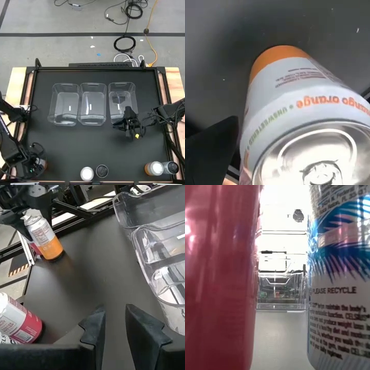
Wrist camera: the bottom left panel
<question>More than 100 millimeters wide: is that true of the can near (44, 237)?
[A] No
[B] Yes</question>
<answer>A</answer>
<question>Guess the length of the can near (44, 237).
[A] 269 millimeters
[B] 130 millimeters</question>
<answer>B</answer>
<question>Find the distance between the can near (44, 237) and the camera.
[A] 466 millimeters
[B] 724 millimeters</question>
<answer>A</answer>
